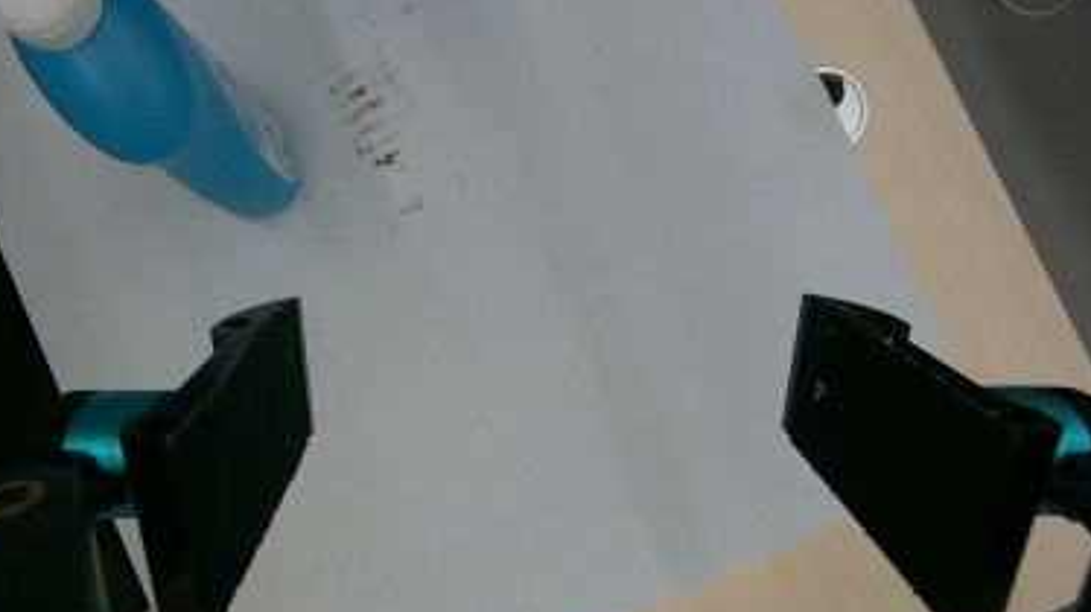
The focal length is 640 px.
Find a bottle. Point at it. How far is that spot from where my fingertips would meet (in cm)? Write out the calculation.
Where the fingertips would meet: at (530, 330), depth ≈ 11.2 cm
Bottle: at (138, 88), depth ≈ 22.7 cm
Ahead = object depth − fingertip depth = 22.7 − 11.2 = 11.5 cm
Right of the fingertips ≈ -13.2 cm
Down from the fingertips ≈ -8.0 cm
Straight-line distance = √(ahead² + right² + down²) = √(11.5² + (-13.2)² + (-8.0)²) = 19.2 cm
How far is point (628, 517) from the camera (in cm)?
37.7
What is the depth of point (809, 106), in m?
0.39
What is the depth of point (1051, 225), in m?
1.06
